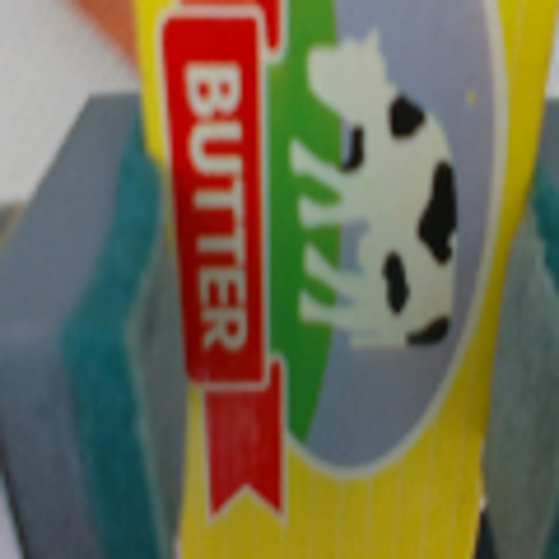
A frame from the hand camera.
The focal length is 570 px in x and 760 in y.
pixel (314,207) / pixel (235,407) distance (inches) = 0.9
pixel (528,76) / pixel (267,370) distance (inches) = 1.6
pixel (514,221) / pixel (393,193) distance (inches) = 0.6
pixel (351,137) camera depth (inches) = 2.6
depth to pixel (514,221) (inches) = 2.7
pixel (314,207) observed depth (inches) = 2.7
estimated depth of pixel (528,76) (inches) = 2.5
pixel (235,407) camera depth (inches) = 3.1
